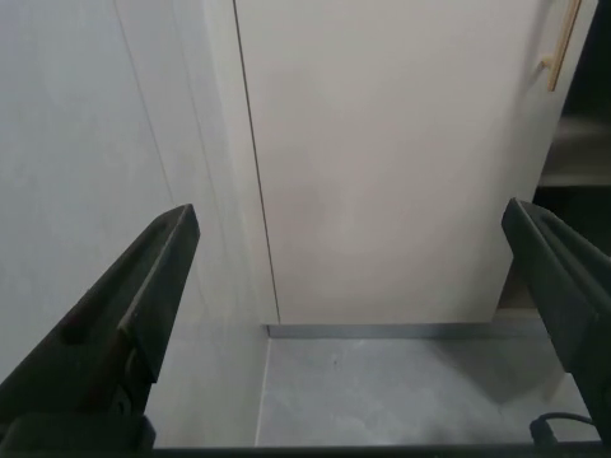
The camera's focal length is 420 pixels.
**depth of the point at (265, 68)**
496 mm

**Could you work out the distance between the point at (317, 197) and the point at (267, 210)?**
78 mm

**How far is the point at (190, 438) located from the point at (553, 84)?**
560 mm

